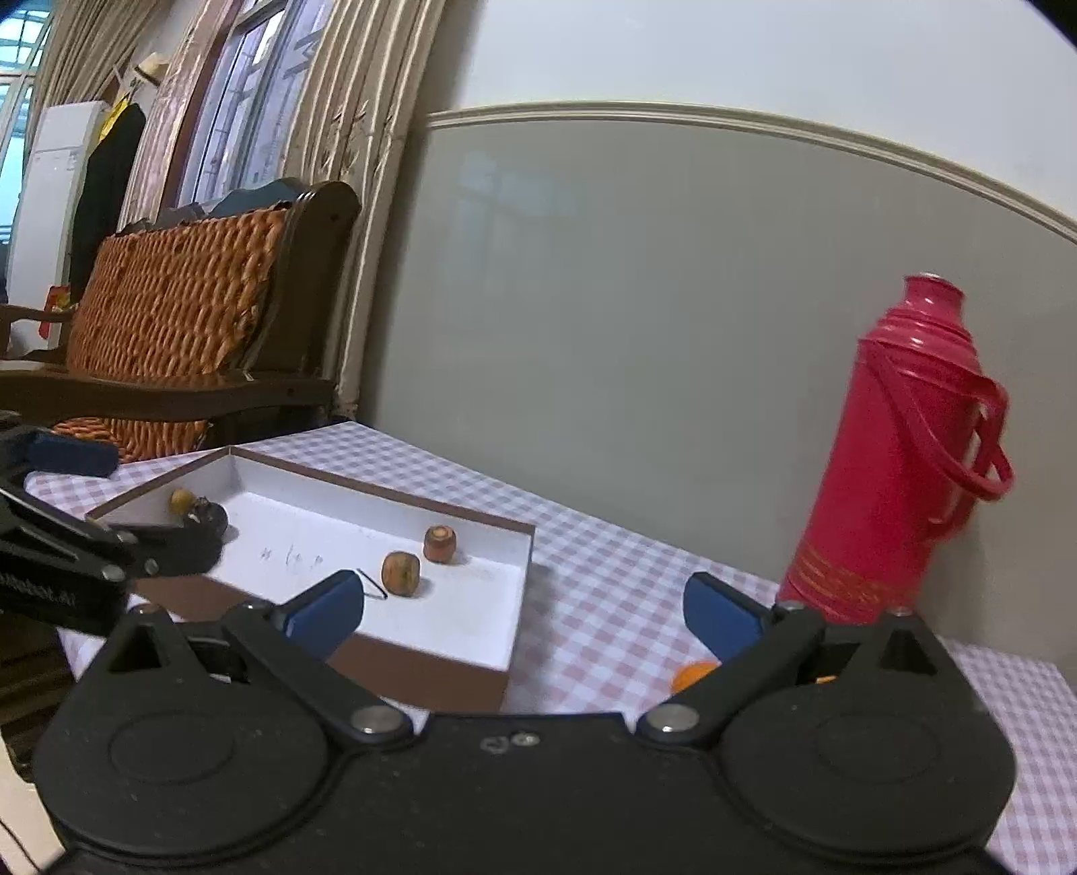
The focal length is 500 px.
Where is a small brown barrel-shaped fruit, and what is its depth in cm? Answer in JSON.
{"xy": [402, 566], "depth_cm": 37.0}
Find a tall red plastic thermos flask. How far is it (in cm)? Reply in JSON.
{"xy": [899, 487], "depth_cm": 35.2}
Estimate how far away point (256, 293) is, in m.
0.687
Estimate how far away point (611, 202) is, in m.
0.604
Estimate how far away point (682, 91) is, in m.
0.541
